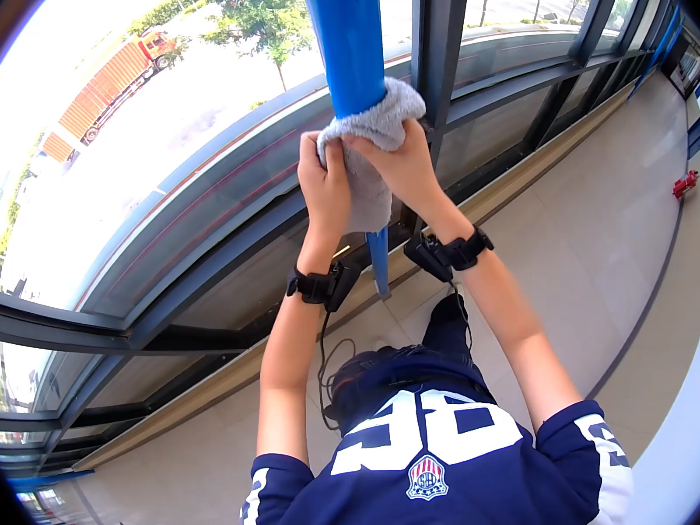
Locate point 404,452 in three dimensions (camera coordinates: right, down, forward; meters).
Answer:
(0.048, 0.171, 0.195)

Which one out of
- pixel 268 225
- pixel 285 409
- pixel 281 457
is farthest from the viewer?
pixel 268 225

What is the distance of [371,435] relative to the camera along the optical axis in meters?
0.23

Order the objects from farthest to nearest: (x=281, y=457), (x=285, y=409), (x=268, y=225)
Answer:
(x=268, y=225)
(x=285, y=409)
(x=281, y=457)

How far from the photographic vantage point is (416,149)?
22.7cm

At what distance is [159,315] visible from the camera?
0.46m

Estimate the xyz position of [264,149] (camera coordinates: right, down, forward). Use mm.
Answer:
(-168, -218, 474)

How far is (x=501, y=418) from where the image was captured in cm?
20.4

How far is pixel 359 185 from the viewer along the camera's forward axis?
301mm

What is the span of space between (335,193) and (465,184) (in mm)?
957

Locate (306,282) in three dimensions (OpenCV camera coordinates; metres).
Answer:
(-0.048, 0.023, 0.298)

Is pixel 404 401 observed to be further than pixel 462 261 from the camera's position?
Yes

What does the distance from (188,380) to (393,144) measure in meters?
1.28

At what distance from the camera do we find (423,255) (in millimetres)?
316

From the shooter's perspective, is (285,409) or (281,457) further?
(285,409)

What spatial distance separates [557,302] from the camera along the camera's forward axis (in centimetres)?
139.3

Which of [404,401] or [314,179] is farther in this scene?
[404,401]

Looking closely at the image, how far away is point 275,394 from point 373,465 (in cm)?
15.2

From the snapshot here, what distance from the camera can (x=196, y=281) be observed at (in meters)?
0.46

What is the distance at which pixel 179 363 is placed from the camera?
3.140 ft

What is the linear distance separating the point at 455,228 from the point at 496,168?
3.457 ft

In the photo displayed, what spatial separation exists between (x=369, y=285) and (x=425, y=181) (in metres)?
0.94

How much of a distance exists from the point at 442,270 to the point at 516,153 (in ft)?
3.75
